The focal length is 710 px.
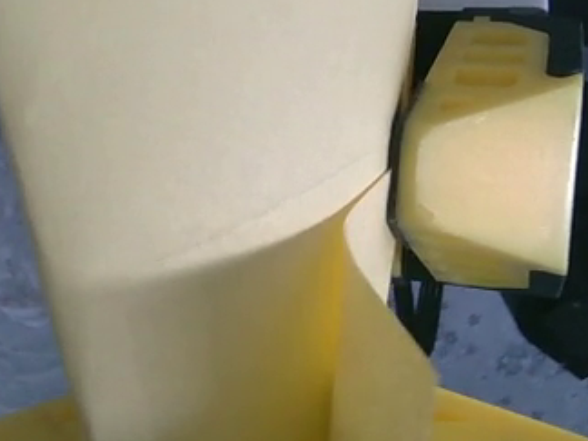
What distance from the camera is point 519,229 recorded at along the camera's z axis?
0.379ft

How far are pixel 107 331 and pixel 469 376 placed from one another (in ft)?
2.326

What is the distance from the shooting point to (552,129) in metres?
0.114

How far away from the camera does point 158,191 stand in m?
0.060

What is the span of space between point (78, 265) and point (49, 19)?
20 millimetres

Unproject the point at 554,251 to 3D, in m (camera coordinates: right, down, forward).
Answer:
(0.043, 0.005, 0.121)

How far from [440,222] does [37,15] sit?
7.3 cm

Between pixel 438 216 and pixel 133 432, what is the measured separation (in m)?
0.061

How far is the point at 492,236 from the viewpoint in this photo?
0.114m

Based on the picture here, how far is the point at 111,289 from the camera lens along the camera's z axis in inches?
2.37

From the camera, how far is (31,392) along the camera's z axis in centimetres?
52.9

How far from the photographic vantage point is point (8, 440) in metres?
0.072

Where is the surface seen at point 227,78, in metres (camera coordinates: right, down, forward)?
(-0.006, -0.013, 0.062)

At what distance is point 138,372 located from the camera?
0.206 ft

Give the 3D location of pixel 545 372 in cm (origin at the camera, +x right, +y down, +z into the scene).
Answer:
(24.3, 14.6, 72.5)

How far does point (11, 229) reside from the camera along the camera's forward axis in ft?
1.987
